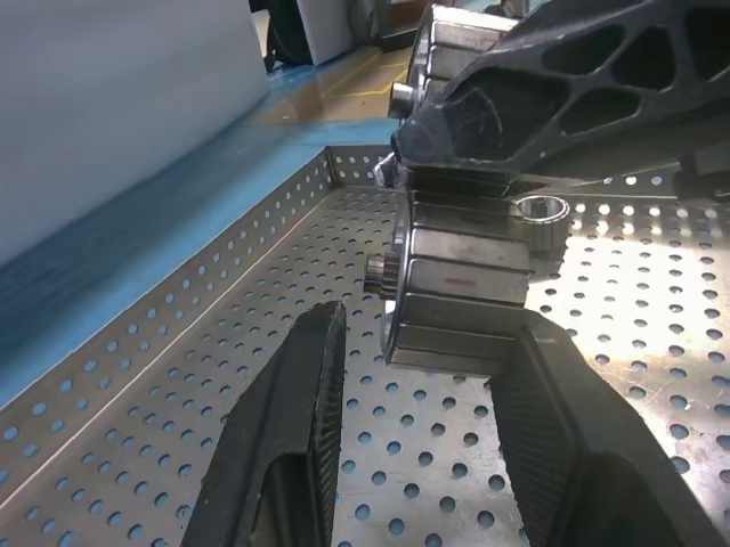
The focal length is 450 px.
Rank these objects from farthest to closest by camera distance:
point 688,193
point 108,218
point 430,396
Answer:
point 108,218
point 430,396
point 688,193

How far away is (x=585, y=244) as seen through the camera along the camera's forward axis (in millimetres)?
269

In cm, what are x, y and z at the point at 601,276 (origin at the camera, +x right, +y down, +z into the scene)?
(13.0, 0.1, 24.4)

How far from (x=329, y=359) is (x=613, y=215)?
27.2cm

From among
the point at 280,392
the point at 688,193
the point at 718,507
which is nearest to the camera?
the point at 280,392

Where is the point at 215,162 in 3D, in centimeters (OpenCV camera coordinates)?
(-18.7, -14.0, 55.1)

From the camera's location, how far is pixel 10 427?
21.2cm

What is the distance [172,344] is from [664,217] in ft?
1.034

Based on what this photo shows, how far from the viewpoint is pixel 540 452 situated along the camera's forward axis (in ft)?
0.212

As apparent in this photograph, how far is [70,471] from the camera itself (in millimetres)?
215

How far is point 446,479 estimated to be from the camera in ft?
0.561

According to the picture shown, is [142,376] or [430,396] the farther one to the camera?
[142,376]

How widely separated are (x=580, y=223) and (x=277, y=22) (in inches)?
31.37

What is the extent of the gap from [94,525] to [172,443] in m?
0.043

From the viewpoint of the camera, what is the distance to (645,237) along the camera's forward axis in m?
0.262

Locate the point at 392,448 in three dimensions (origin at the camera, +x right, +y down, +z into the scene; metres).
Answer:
(0.011, 0.074, 0.189)

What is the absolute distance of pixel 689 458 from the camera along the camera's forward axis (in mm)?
158

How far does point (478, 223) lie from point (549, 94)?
21mm

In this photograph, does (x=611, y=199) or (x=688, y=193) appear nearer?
(x=688, y=193)

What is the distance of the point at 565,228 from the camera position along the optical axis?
0.867 ft

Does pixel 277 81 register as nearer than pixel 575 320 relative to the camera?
No

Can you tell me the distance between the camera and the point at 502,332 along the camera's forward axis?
0.241 ft

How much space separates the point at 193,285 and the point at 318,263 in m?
0.084
